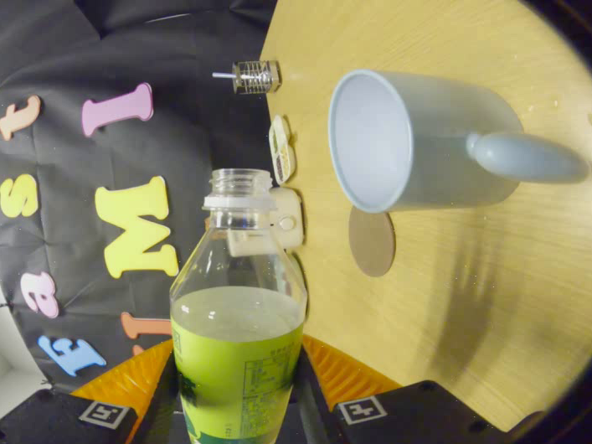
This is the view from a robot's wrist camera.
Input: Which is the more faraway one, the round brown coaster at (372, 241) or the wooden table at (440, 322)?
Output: The round brown coaster.
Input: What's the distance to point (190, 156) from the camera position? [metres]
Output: 0.758m.
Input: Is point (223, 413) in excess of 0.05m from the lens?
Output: Yep.
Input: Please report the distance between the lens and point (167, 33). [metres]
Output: 0.642m.
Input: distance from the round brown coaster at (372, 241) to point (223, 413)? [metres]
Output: 0.286m.
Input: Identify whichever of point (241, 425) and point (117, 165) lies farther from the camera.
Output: Point (117, 165).
